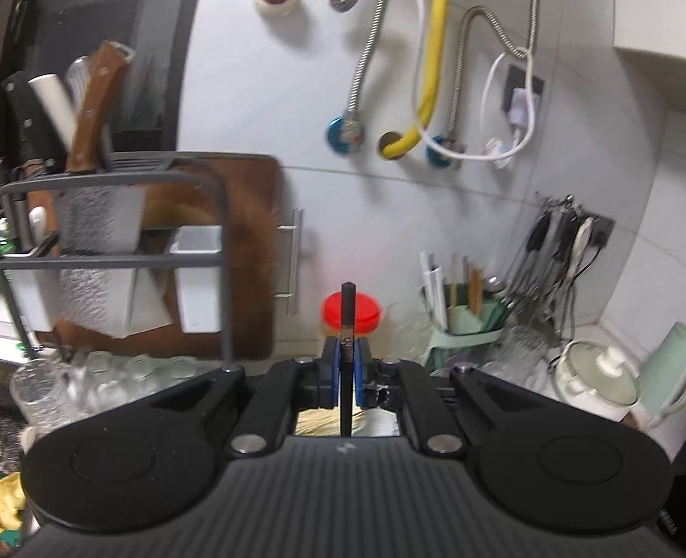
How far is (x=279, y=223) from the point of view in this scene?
0.464m

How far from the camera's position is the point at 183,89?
352mm

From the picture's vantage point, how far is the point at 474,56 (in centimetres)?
41.0

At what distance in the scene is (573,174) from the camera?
1.898 ft

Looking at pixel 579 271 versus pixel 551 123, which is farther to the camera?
pixel 579 271

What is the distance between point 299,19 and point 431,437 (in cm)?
47.3

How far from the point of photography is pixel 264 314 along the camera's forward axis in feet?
1.554

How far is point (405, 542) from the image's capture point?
0.037 metres

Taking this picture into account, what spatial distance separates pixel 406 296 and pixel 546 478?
1.830ft

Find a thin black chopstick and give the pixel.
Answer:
(347, 307)

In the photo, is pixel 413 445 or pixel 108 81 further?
pixel 108 81

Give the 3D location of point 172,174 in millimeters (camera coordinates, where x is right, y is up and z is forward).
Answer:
(-149, 90, 254)

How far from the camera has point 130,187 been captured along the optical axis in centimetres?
25.3

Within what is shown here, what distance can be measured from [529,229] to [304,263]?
465 millimetres

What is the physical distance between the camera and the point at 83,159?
21.7cm

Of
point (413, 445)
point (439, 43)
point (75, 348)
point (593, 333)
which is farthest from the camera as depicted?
point (593, 333)

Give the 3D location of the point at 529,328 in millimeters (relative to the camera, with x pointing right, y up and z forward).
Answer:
(348, -96, 552)

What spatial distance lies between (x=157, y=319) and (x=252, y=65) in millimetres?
341
